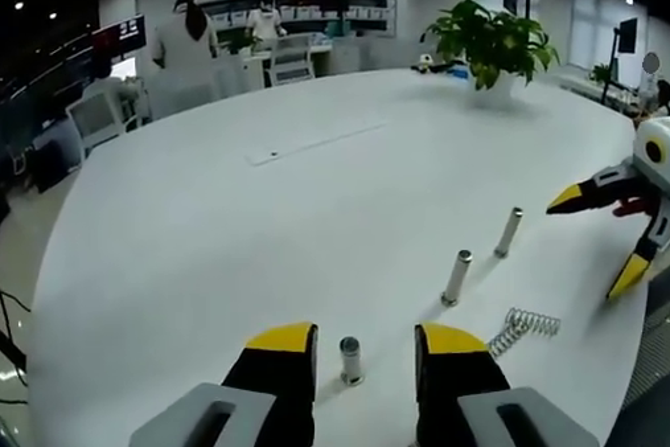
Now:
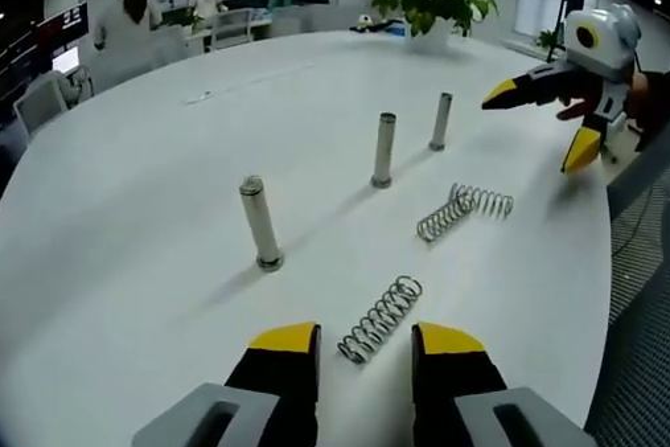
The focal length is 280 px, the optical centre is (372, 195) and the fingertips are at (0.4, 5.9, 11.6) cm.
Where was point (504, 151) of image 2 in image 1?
[560, 251]
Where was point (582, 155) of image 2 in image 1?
[628, 283]
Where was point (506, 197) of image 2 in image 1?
[554, 319]
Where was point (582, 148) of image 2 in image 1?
[629, 277]
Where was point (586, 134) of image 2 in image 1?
[636, 262]
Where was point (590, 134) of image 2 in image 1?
[639, 263]
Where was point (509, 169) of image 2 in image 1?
[562, 274]
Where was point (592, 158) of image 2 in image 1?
[637, 280]
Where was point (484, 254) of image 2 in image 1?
[531, 368]
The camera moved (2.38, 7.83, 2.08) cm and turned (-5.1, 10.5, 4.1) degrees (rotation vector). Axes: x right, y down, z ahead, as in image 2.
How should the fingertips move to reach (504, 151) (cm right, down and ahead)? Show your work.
Match in image 1: (560, 251)
Lens distortion: too large to triangulate
Estimated depth ≈ 29.5 cm
Right of the camera ≈ 15.2 cm
Down from the camera ≈ -5.1 cm
Offset = (right, down, depth) − fingertips = (15.2, -5.1, 29.5) − (0.4, 5.9, 11.6) = (14.8, -11.0, 17.9) cm
Between the fingers? no
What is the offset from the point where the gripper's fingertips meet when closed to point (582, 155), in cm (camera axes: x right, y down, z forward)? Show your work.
Match in image 1: (628, 283)
Lens distortion: too large to triangulate
Estimated depth ≈ 18.0 cm
Right of the camera ≈ 17.1 cm
Down from the camera ≈ -3.3 cm
Offset = (right, down, depth) − fingertips = (17.1, -3.3, 18.0) − (0.4, 5.9, 11.6) = (16.7, -9.2, 6.4) cm
Between the fingers? no
